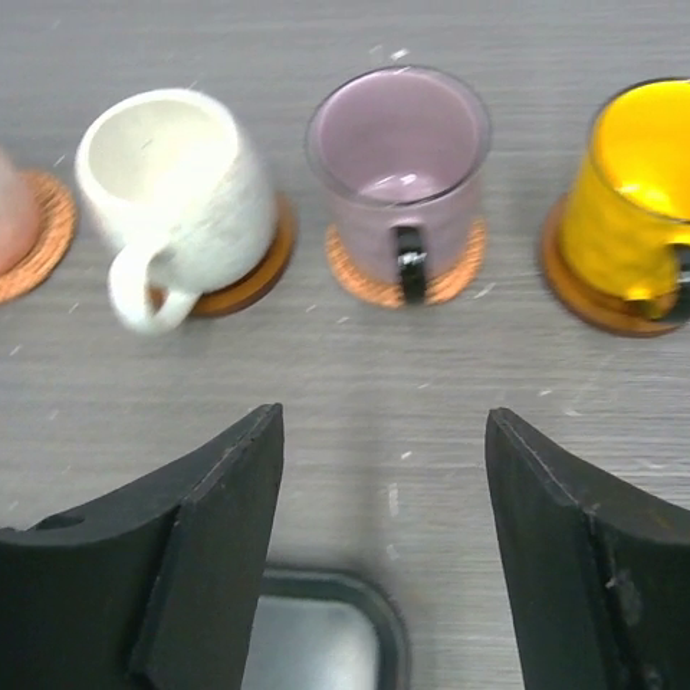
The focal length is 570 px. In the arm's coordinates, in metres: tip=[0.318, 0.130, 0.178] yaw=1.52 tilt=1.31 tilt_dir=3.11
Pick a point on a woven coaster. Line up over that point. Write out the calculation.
Woven coaster: at (55, 200)
Spot straight below the gripper: (404, 515)
Gap right in the picture ≈ -0.236 m
Gap up in the picture ≈ 0.206 m
Picture right, in the arm's axes = (cos(yaw), sin(yaw)) = (cos(1.52), sin(1.52)) = (0.051, 0.999)
Picture up, in the arm's axes = (-sin(yaw), cos(yaw)) = (-0.999, 0.051)
Move = gap right · picture right + gap up · picture up = -0.236 · (0.051, 0.999) + 0.206 · (-0.999, 0.051) = (-0.218, -0.225) m
Goal = tip + move = (0.318, 0.130) + (-0.218, -0.225) = (0.100, -0.095) m
Length of the move = √((-0.218)² + (-0.225)²) = 0.313 m
Lined up before the move (within 0.02 m)? 0.313 ≥ 0.02, so no
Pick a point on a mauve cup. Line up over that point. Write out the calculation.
Mauve cup: at (400, 140)
Spot straight below the gripper: (404, 515)
Gap right in the picture ≈ 0.001 m
Gap up in the picture ≈ 0.206 m
Picture right, in the arm's axes = (cos(yaw), sin(yaw)) = (cos(1.52), sin(1.52)) = (0.051, 0.999)
Picture up, in the arm's axes = (-sin(yaw), cos(yaw)) = (-0.999, 0.051)
Move = gap right · picture right + gap up · picture up = 0.001 · (0.051, 0.999) + 0.206 · (-0.999, 0.051) = (-0.206, 0.012) m
Goal = tip + move = (0.318, 0.130) + (-0.206, 0.012) = (0.112, 0.142) m
Length of the move = √((-0.206)² + 0.012²) = 0.206 m
Lined up before the move (within 0.02 m)? 0.206 ≥ 0.02, so no
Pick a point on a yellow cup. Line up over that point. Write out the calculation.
Yellow cup: at (683, 158)
Spot straight below the gripper: (404, 515)
Gap right in the picture ≈ 0.155 m
Gap up in the picture ≈ 0.177 m
Picture right, in the arm's axes = (cos(yaw), sin(yaw)) = (cos(1.52), sin(1.52)) = (0.051, 0.999)
Picture up, in the arm's axes = (-sin(yaw), cos(yaw)) = (-0.999, 0.051)
Move = gap right · picture right + gap up · picture up = 0.155 · (0.051, 0.999) + 0.177 · (-0.999, 0.051) = (-0.169, 0.164) m
Goal = tip + move = (0.318, 0.130) + (-0.169, 0.164) = (0.149, 0.294) m
Length of the move = √((-0.169)² + 0.164²) = 0.235 m
Lined up before the move (within 0.02 m)? 0.235 ≥ 0.02, so no
